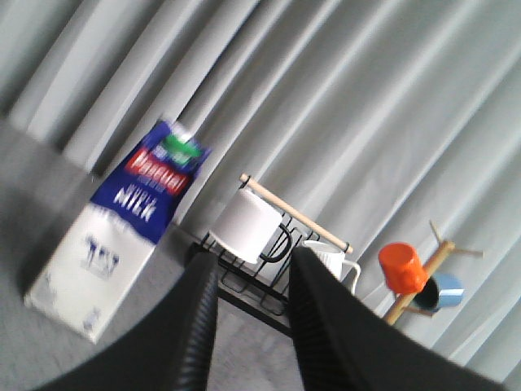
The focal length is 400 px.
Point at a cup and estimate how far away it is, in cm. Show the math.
Pixel: (405, 276)
Edges: (385, 277), (419, 260)
Apparent span = sqrt((419 - 385)^2 + (277 - 260)^2) = 38 px
Real span: about 7.0 cm
Depth = focal length * real span / apparent span = 400 * 7.0 / 38 = 73.7 cm
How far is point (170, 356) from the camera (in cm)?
6.5
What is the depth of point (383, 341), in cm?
6.9
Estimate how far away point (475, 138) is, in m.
0.88
